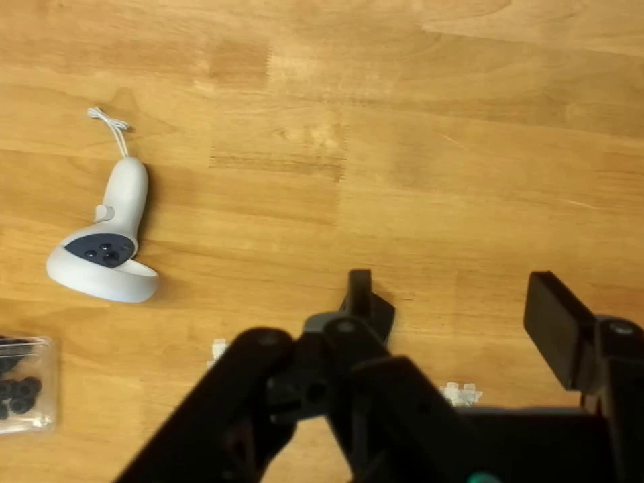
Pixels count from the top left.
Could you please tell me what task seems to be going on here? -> A robot arm or gripper seems to be positioned over a wooden surface, perhaps about to handle an item on it.
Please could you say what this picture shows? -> It shows a wooden surface from above with a white handheld controller on the left, a clear container of small dark parts at the left edge, and black mechanical parts in the foreground.
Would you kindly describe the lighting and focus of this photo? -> Warm, fairly even lighting; slightly soft focus.
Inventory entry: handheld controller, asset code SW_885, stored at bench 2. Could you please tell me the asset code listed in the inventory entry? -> The asset code listed is SW_885.
distance camera the spot at (384, 316)
Answer in a sentence. -> The spot at (384, 316) sits about 51.4 centimeters away.
